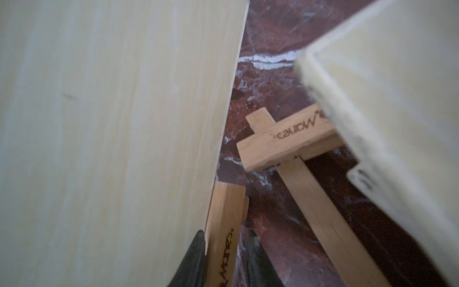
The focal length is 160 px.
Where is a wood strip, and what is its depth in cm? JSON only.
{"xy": [220, 268], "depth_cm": 8.3}
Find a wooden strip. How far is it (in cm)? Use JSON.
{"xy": [357, 269], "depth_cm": 8.5}
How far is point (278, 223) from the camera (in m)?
0.132
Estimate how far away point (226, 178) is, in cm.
16.5
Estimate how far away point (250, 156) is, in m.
0.105
